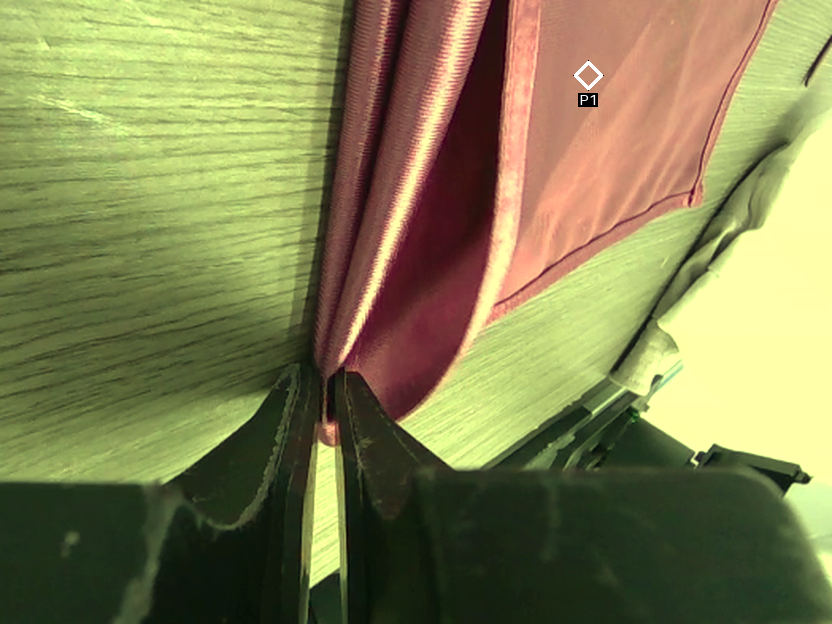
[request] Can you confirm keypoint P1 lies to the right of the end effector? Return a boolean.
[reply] true
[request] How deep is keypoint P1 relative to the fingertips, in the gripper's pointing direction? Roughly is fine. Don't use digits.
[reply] eight centimetres
